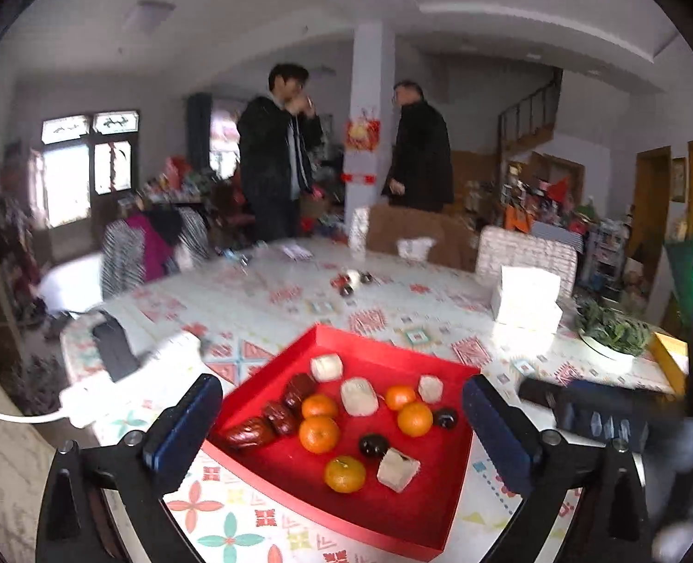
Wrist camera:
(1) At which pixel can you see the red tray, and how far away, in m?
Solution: (409, 522), 0.16 m
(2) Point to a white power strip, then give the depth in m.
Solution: (127, 379), 0.25 m
